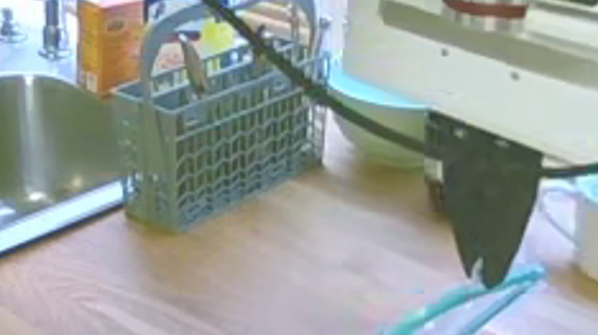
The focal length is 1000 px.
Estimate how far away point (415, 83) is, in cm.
53.3
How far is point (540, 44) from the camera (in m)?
0.462
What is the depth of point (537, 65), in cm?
46.4
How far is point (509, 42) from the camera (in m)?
0.476
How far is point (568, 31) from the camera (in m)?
0.441
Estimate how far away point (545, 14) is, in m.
0.437
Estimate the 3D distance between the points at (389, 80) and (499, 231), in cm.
10.2
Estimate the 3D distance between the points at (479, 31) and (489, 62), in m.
0.016
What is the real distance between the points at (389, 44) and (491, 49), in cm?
7.1
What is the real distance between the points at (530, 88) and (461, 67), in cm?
4.3
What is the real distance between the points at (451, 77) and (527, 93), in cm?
4.9
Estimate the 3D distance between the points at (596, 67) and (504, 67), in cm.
5.0
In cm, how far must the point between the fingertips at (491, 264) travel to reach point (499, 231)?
3.5
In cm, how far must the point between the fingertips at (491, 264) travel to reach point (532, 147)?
8.8
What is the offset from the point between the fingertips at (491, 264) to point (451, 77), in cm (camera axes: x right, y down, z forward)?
-3.4, -9.6, -5.4
